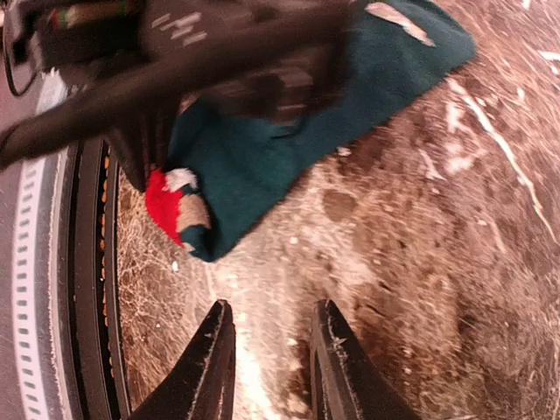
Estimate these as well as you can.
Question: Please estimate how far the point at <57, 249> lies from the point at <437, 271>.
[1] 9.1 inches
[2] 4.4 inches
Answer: 1

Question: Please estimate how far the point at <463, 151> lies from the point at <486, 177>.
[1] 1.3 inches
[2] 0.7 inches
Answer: 2

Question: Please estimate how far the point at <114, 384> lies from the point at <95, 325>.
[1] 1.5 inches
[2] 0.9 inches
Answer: 1

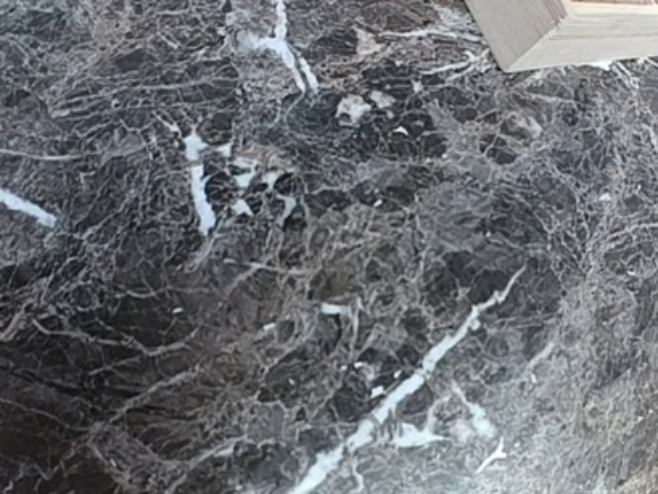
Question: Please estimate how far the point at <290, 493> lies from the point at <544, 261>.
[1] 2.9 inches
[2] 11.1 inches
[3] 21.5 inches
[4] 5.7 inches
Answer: 4

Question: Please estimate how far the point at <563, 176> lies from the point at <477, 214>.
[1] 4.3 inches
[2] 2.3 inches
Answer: 2

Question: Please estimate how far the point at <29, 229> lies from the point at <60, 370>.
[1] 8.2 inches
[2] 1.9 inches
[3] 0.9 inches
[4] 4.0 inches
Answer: 2

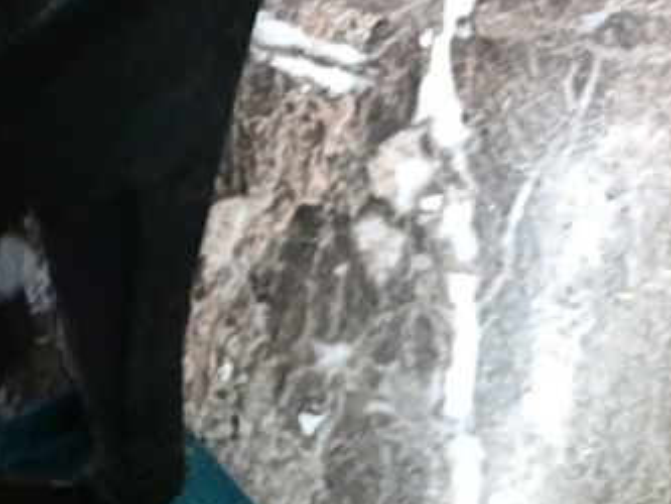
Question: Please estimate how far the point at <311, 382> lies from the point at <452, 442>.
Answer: 1.0 inches

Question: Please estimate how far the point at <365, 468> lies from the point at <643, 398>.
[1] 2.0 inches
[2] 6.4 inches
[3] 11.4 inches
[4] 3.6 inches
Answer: 1

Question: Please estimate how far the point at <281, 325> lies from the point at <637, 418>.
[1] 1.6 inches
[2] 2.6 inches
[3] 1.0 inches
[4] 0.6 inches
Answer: 2

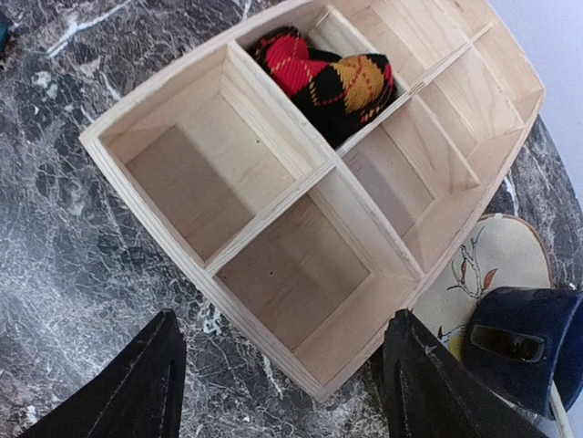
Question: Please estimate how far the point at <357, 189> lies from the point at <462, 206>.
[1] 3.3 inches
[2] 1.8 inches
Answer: 1

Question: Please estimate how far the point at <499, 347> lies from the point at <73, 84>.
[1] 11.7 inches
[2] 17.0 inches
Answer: 1

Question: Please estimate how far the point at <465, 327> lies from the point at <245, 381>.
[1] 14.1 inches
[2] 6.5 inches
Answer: 2

